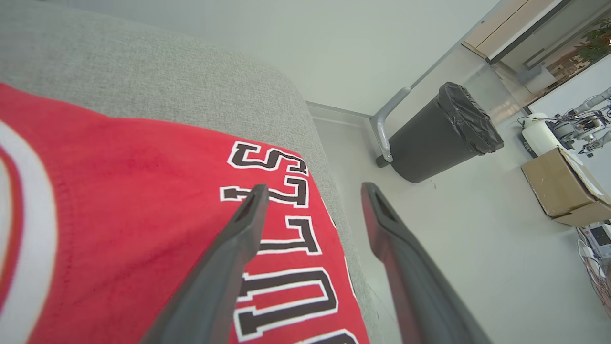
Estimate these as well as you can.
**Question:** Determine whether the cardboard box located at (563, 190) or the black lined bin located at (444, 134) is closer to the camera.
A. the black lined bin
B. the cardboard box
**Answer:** A. the black lined bin

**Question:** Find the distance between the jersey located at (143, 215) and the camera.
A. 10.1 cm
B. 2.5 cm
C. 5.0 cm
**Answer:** A. 10.1 cm

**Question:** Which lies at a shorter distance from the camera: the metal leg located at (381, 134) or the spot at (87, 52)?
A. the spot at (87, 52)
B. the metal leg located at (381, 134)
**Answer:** A. the spot at (87, 52)

